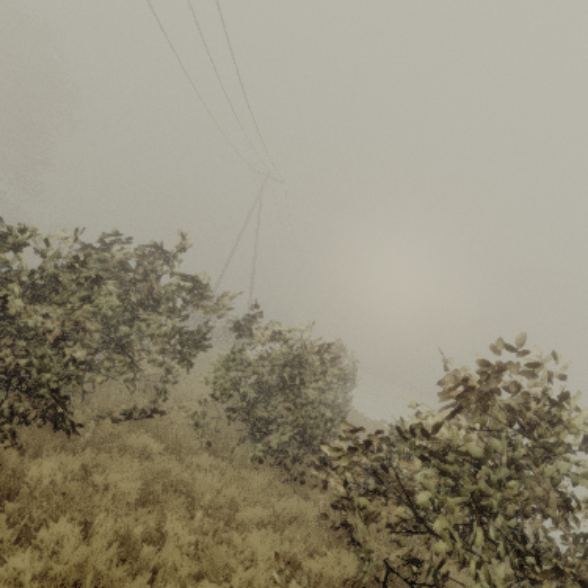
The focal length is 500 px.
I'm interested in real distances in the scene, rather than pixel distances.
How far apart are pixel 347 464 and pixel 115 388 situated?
7806 mm

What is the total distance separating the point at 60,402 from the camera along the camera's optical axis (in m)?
6.98

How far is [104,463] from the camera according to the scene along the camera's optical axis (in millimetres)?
7098

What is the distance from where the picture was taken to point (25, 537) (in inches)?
226

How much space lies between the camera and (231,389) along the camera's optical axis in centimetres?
986

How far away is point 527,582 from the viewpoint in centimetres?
494

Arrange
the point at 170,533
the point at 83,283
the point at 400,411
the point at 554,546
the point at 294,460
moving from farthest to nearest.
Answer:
the point at 400,411 > the point at 294,460 > the point at 83,283 > the point at 170,533 > the point at 554,546

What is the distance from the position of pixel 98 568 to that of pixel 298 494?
5.26 meters

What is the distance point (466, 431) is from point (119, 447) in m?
5.49

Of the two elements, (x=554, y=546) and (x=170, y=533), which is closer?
(x=554, y=546)

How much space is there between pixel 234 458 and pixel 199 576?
3.73 meters

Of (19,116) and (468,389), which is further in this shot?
(19,116)

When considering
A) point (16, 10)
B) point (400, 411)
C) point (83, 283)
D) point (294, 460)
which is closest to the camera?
point (83, 283)

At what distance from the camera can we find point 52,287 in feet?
25.2

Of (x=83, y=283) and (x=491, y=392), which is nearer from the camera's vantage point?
(x=491, y=392)

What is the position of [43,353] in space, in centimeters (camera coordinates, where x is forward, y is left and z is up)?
(673, 320, -79)

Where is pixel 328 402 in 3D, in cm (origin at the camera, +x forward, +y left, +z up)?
(1206, -88, -264)

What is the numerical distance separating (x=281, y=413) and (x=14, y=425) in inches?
176

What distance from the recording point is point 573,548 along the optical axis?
5888 mm

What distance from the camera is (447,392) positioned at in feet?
16.2
